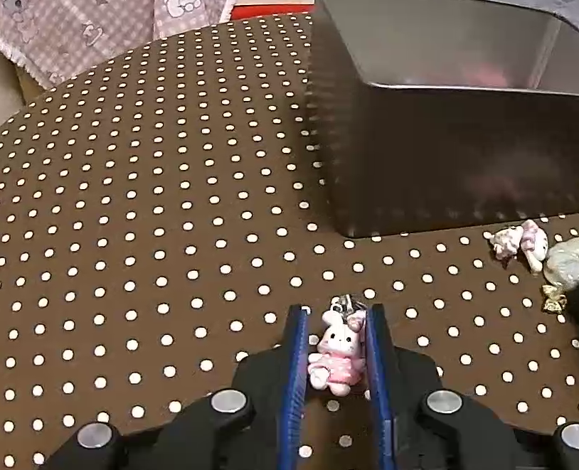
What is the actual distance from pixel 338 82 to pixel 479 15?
109 millimetres

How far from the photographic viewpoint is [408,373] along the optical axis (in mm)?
88

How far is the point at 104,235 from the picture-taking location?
0.545 feet

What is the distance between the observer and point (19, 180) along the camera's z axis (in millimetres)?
185

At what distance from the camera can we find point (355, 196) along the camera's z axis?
0.155 metres

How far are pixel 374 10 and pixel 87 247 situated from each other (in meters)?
0.166

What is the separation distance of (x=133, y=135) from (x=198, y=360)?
12.5 centimetres

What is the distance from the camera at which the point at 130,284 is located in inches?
6.02

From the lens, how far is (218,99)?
22.9 centimetres

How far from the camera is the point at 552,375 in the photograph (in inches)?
5.11

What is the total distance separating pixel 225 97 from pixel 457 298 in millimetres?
159

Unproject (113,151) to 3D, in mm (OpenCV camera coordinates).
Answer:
(-86, -39, 199)

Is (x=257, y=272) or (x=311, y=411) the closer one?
(x=311, y=411)

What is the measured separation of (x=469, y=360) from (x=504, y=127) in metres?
0.081

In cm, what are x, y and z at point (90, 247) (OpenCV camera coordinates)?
(-7.9, 0.6, 16.2)

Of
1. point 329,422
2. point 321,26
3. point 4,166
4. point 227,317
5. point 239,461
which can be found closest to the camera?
point 239,461

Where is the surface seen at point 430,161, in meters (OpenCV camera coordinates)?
(0.048, -0.025, 0.144)

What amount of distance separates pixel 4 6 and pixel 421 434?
1.055 meters

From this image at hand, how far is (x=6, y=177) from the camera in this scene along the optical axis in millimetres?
186

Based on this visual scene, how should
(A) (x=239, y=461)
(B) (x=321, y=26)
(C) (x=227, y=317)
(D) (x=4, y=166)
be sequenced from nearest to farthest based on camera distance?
1. (A) (x=239, y=461)
2. (C) (x=227, y=317)
3. (B) (x=321, y=26)
4. (D) (x=4, y=166)

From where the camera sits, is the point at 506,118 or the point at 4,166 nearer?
the point at 506,118

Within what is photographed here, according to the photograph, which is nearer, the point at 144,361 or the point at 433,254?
the point at 144,361

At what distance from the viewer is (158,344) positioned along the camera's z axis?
138 millimetres
